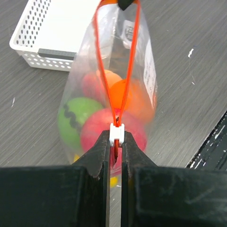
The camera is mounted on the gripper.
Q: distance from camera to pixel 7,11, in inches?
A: 20.9 inches
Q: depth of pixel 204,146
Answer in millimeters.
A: 381 millimeters
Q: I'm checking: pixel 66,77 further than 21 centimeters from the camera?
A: yes
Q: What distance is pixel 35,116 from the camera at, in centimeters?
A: 40.8 centimeters
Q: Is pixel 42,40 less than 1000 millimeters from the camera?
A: yes
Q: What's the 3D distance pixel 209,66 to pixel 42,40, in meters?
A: 0.432 meters
